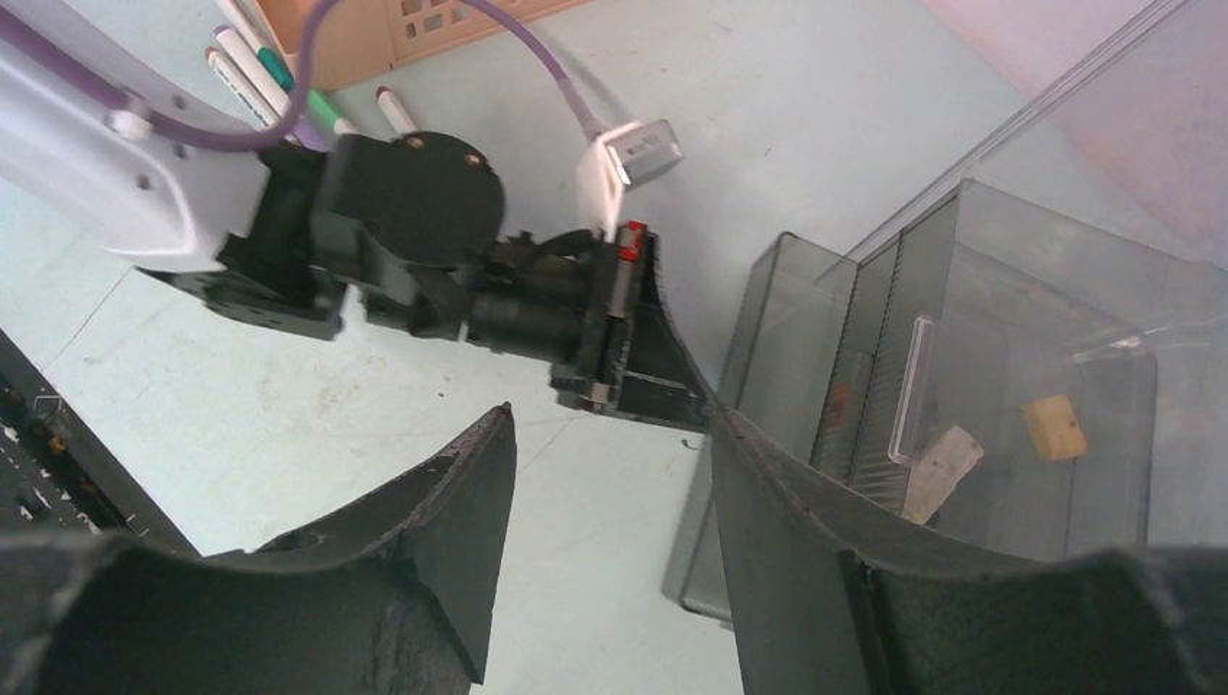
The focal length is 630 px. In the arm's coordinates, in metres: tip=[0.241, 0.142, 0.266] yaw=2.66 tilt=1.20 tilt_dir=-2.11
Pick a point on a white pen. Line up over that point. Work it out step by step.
White pen: pixel (394, 115)
Spot straight below the gripper: (550, 496)
Error right in the image: about -0.118 m
Error up in the image: about 0.256 m
Image right, in the arm's axes = (cos(yaw), sin(yaw)) = (cos(2.66), sin(2.66)) = (-0.886, 0.463)
Image up, in the arm's axes = (-sin(yaw), cos(yaw)) = (-0.463, -0.886)
Move = error right * image right + error up * image up = -0.118 * (-0.886, 0.463) + 0.256 * (-0.463, -0.886) = (-0.014, -0.281) m
Goal = tip + move = (0.241, 0.142) + (-0.014, -0.281) = (0.227, -0.139) m
Length of the move = sqrt((-0.014)^2 + (-0.281)^2) = 0.281 m
Lined up before moving (within 0.02 m)? 0.281 >= 0.02, so no
